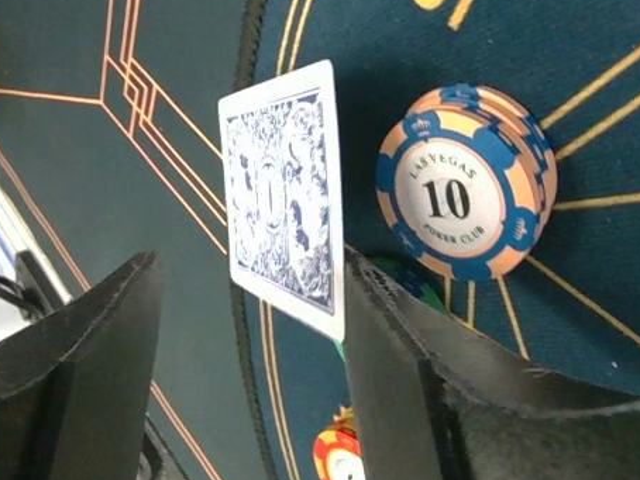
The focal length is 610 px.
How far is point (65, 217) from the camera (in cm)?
39.1
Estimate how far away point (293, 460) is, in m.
0.256
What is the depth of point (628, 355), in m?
0.129
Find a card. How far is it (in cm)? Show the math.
Location: (278, 125)
Opposite edges: (276, 79), (290, 314)
Size in pixels = sqrt((290 - 276)**2 + (314 - 79)**2) = 235 px
True size ~ 6.6 cm
Depth = focal length * true size / size in pixels = 610 * 6.6 / 235 = 17.1 cm
